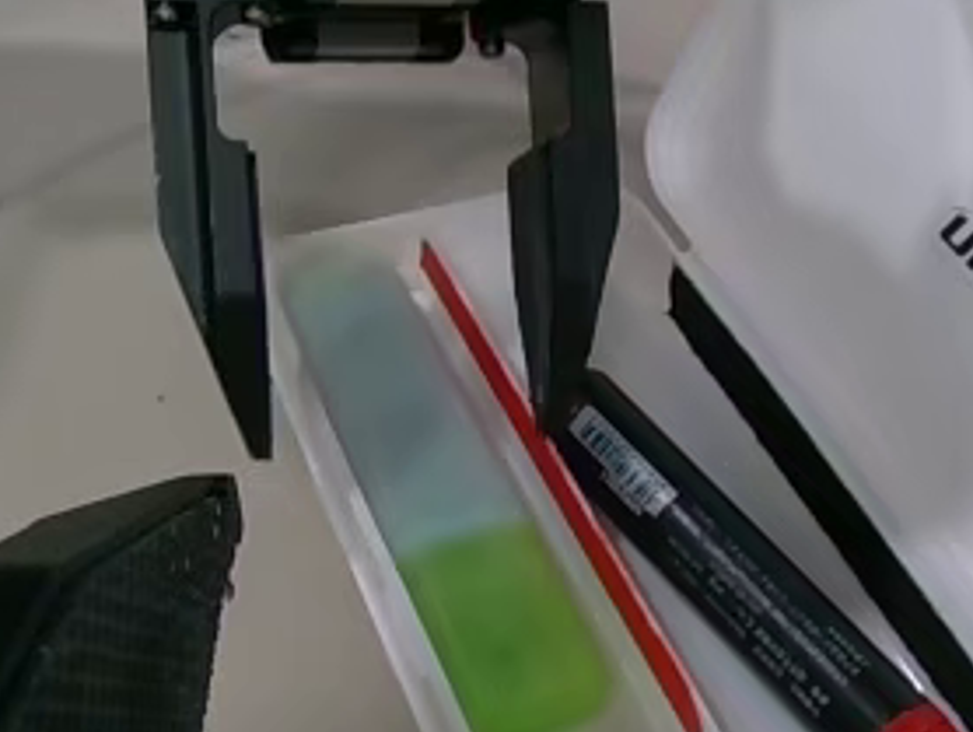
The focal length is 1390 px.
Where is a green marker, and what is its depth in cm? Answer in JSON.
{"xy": [484, 579], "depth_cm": 23.4}
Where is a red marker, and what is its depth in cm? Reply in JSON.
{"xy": [708, 551], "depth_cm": 23.5}
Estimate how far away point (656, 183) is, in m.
0.31
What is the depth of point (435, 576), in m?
0.23
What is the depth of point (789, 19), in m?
0.27
